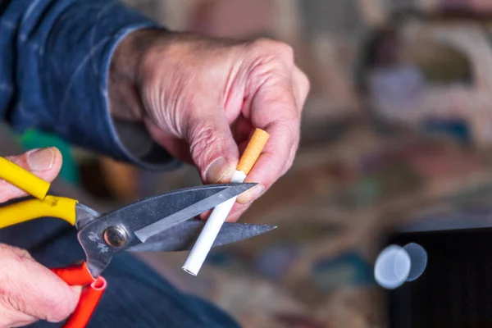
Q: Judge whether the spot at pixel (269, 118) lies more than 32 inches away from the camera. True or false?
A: False
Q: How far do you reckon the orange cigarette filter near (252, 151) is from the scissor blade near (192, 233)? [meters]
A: 0.056 meters
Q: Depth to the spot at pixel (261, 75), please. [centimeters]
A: Maybe 51.0 centimeters.
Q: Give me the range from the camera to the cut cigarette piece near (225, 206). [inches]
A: Looks like 17.8 inches.
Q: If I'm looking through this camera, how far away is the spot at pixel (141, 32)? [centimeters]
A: Its depth is about 57.9 centimeters.
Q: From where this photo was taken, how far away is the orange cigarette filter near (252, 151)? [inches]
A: Maybe 18.3 inches.
